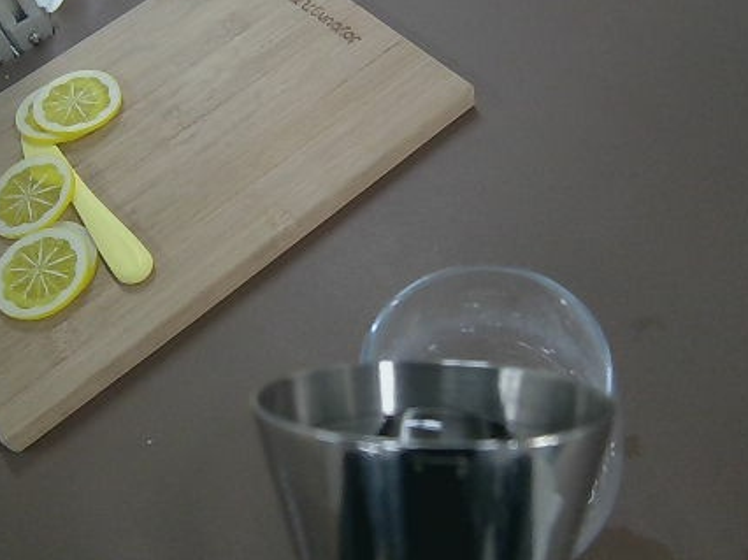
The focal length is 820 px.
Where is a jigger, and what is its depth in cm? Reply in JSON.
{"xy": [436, 481], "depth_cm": 16.9}
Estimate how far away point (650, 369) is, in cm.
39.6
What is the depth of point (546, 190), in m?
0.463
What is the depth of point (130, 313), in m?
0.444
